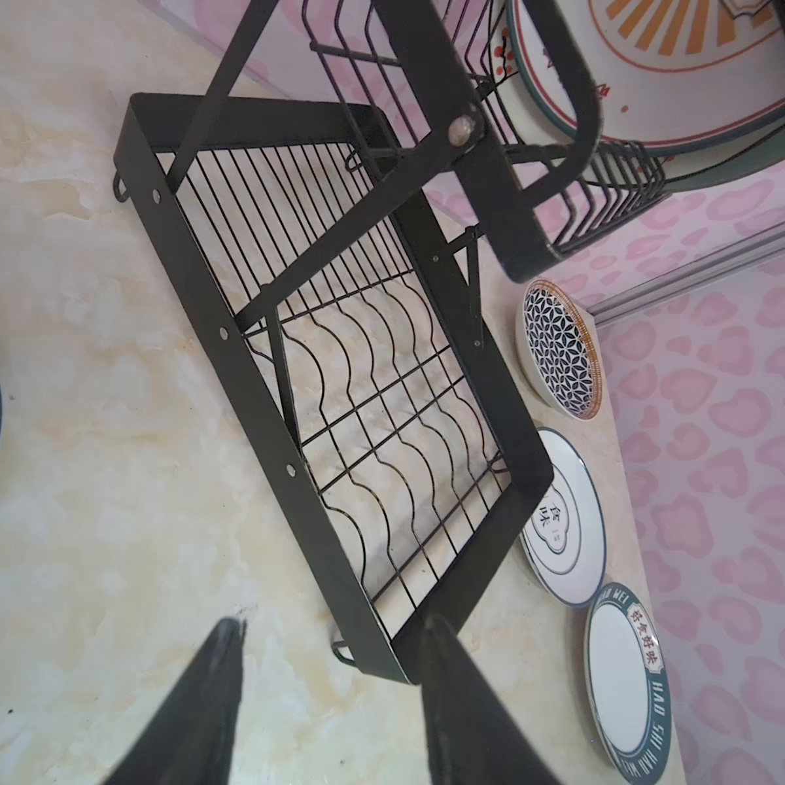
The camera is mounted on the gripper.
Gripper direction (vertical, image) to get away from the dish rack located at (260, 230): down.
Looking at the dish rack located at (260, 230), you'd find the gripper off to the right in this shot.
